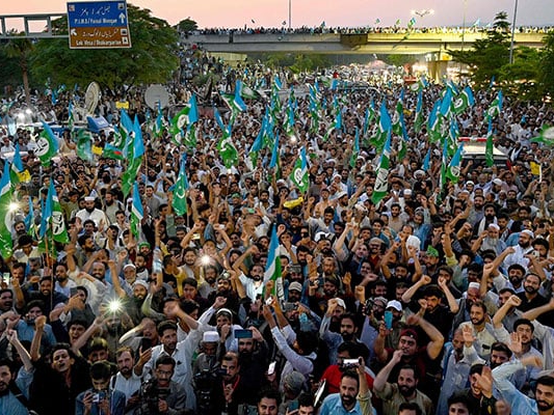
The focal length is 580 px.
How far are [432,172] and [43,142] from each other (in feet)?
26.0

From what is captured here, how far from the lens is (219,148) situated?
1220 cm

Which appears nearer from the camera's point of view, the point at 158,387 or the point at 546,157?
the point at 158,387

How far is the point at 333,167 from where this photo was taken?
12.5 meters

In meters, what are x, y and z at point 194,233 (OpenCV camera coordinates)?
(-1.12, 0.36, 7.96)

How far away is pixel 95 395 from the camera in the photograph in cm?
429

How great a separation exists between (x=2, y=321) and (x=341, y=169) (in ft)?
28.4

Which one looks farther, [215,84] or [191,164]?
[215,84]

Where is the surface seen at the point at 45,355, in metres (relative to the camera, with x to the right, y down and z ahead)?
(-1.93, 1.23, 4.87)

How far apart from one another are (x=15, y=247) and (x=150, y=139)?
32.0 feet

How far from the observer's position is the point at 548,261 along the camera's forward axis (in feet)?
21.4

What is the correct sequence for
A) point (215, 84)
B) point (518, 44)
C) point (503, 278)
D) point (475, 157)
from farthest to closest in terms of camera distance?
point (518, 44)
point (215, 84)
point (475, 157)
point (503, 278)

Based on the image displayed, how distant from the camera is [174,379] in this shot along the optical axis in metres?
4.77

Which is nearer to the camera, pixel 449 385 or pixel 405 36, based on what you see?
pixel 449 385

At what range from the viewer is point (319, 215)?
9.13 meters

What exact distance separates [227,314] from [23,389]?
1698 mm

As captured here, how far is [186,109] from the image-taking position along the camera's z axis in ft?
41.9

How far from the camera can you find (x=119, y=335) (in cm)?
558

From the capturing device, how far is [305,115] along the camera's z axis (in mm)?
25618

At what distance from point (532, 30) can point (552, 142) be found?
49559mm

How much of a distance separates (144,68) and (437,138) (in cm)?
1873

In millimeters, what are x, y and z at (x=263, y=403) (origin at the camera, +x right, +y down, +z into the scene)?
(-92, 1342, 3976)

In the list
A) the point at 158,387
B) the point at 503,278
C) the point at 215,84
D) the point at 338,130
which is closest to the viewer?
the point at 158,387
